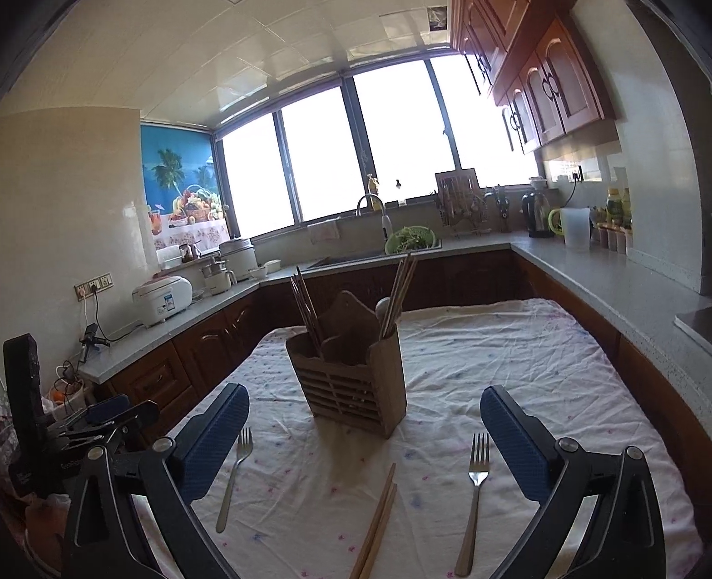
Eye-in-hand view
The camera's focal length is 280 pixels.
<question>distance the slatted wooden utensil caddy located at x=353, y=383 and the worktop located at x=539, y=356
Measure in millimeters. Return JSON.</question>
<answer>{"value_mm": 333}</answer>
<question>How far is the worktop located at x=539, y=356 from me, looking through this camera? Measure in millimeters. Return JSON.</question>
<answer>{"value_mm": 405}</answer>
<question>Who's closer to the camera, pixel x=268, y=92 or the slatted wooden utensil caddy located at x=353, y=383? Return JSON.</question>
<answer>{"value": "slatted wooden utensil caddy located at x=353, y=383"}</answer>
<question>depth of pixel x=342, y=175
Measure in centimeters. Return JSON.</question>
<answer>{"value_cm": 207.6}</answer>
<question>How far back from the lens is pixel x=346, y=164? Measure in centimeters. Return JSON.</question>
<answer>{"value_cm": 203.9}</answer>
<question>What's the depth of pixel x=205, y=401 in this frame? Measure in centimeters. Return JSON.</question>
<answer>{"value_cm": 50.7}</answer>
